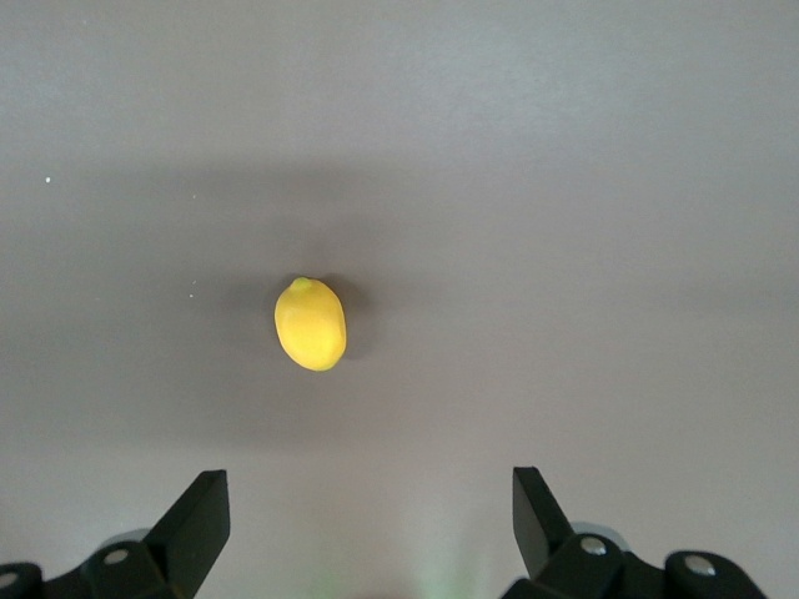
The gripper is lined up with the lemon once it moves 69 millimetres left and 19 millimetres up.
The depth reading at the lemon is 426 millimetres.
